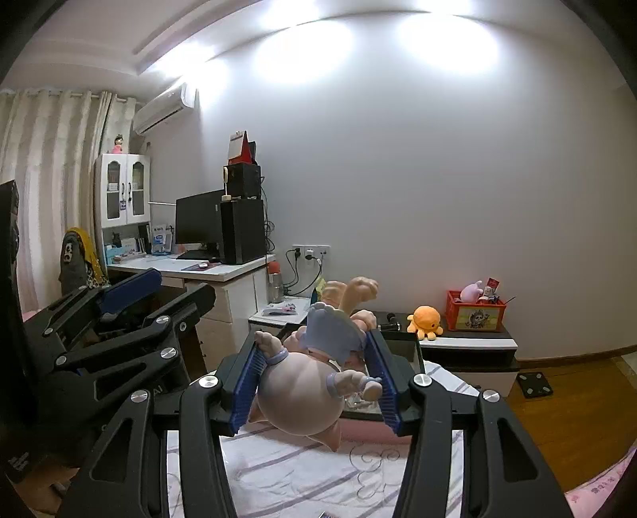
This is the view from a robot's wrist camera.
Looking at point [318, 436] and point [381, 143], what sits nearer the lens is point [318, 436].
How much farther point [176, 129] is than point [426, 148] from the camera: 55.6 centimetres.
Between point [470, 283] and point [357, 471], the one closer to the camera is point [357, 471].
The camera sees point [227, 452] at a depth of 24.3 centimetres.
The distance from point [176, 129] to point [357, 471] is 251.3 centimetres.
